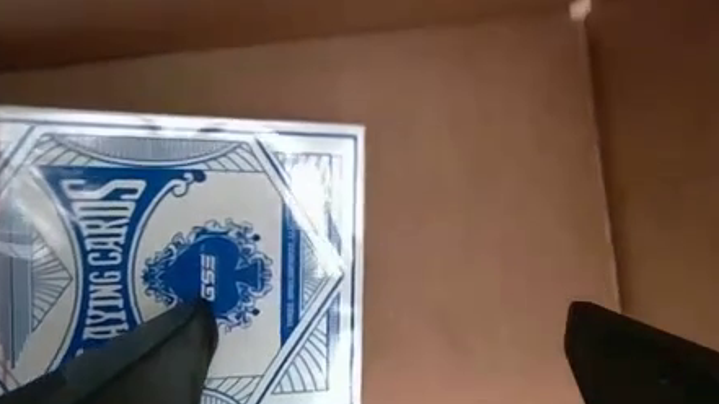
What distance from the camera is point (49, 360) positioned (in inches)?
4.20

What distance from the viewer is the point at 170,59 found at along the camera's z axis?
0.119 meters

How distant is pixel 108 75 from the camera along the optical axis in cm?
11.6

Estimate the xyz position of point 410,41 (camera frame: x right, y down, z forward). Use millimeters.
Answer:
(13, -40, 135)

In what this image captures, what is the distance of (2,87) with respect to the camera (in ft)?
0.362

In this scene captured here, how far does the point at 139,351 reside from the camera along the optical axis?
0.077 metres

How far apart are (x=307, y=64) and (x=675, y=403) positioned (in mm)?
100

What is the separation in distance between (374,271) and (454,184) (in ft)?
0.101

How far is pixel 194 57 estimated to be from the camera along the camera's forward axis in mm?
120

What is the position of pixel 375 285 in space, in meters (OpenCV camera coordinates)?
(0.004, 0.021, 0.131)

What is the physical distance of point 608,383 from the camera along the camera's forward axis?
9.1cm

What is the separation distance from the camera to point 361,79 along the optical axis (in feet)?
0.431

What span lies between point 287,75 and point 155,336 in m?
0.069

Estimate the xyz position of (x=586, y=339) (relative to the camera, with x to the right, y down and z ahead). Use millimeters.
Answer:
(42, 26, 98)

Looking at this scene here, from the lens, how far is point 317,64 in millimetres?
129
